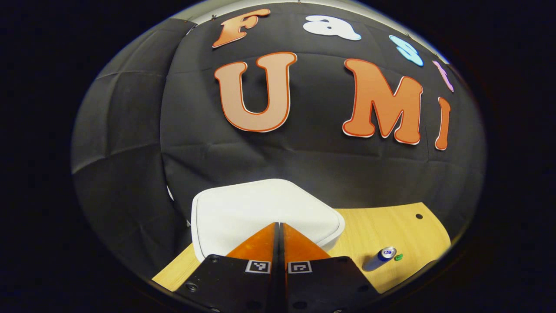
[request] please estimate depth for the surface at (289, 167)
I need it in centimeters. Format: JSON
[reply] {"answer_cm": 38.3}
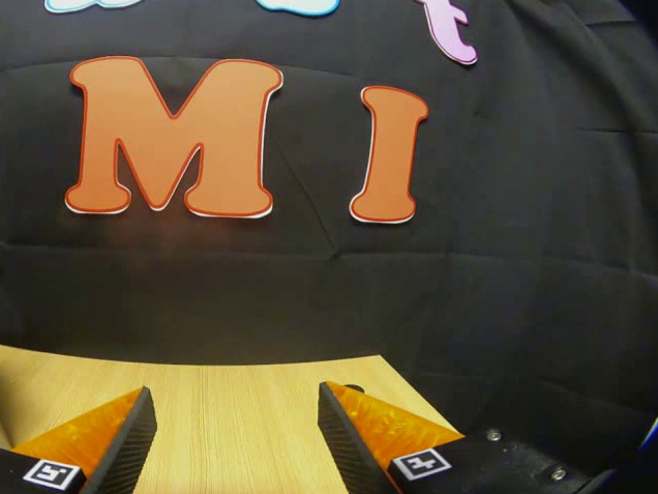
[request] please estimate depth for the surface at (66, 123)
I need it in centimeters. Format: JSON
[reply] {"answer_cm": 38.0}
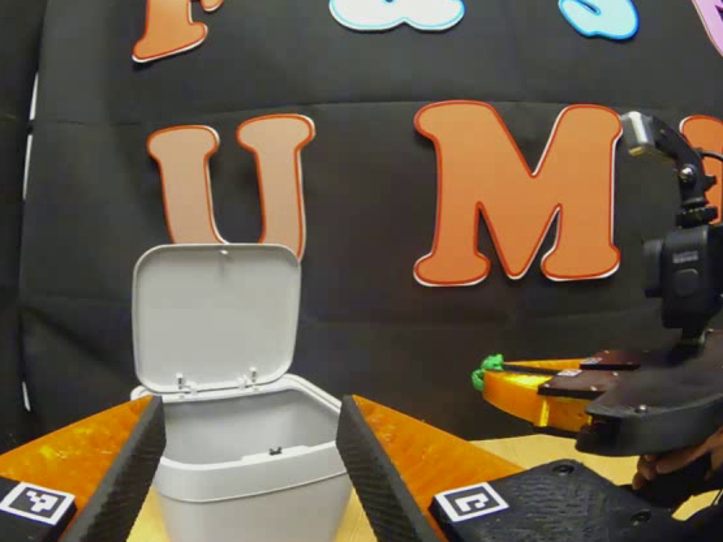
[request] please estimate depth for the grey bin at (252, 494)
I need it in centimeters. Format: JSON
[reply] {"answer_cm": 34.6}
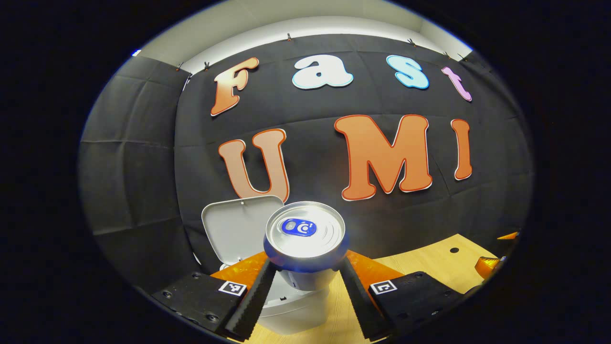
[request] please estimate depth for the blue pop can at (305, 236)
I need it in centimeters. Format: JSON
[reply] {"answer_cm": 9.2}
